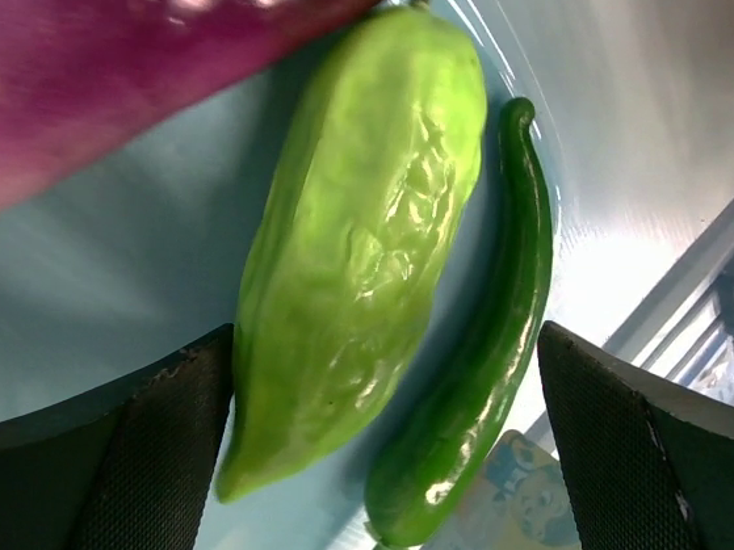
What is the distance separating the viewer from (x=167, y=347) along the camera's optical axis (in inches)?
5.78

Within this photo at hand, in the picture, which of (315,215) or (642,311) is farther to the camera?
(642,311)

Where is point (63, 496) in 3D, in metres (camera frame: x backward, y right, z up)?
(-0.072, -0.042, -0.031)

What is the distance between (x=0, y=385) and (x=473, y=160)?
130 millimetres

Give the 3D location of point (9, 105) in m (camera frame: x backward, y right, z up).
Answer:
(-0.083, -0.057, 0.027)

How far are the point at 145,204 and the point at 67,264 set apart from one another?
0.023m

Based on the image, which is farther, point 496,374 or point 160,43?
point 496,374

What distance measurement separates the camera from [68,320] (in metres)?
0.133

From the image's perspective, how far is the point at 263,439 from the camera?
119 mm

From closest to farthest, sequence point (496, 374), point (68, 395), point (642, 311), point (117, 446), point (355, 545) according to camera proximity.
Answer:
1. point (117, 446)
2. point (68, 395)
3. point (496, 374)
4. point (355, 545)
5. point (642, 311)

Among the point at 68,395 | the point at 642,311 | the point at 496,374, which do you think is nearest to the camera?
the point at 68,395

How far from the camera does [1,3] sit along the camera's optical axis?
0.264ft

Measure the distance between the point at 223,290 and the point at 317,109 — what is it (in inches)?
2.43

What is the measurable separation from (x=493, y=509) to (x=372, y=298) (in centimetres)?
11.9

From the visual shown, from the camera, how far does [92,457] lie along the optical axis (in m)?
0.079

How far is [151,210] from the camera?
0.436 ft

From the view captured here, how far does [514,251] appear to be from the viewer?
184mm

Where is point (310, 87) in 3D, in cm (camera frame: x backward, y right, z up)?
(-11.9, -1.3, 4.4)

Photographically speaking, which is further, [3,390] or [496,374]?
[496,374]

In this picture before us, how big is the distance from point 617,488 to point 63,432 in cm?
9.5

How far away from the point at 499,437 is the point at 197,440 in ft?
0.411

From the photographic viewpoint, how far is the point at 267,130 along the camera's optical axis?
0.458ft

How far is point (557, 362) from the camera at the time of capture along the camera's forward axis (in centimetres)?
12.8
